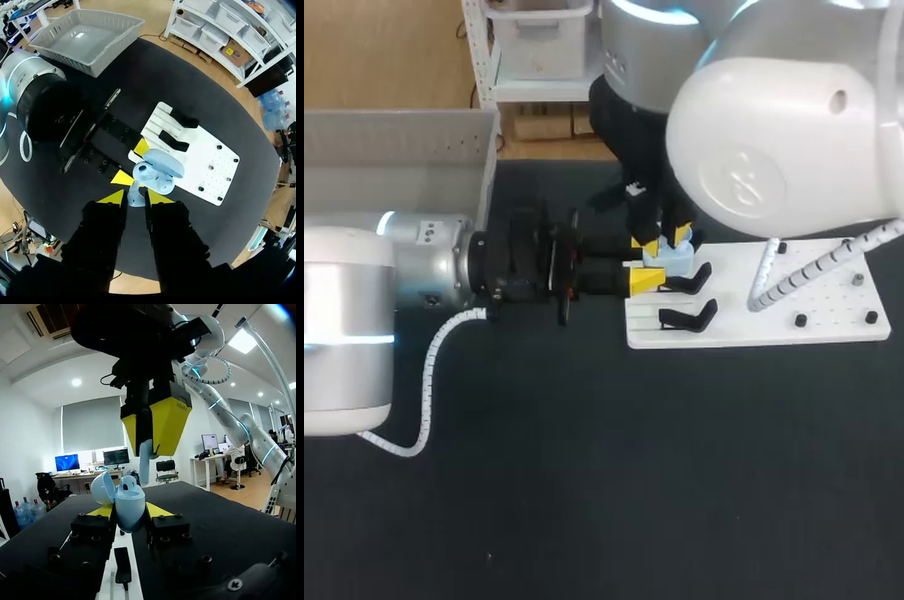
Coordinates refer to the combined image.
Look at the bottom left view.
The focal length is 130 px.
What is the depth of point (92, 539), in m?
0.063
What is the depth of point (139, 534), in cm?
26.5
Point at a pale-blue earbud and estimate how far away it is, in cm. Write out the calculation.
Position in the image: (144, 461)
Edges: (144, 484), (146, 441)
Size in the image = √((146 − 144)² + (484 − 441)²) = 43 px
Physical size ≈ 3.2 cm
Depth = focal length × physical size ÷ size in the image = 130 × 3.2 ÷ 43 = 9.7 cm
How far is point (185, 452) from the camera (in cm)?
265.9
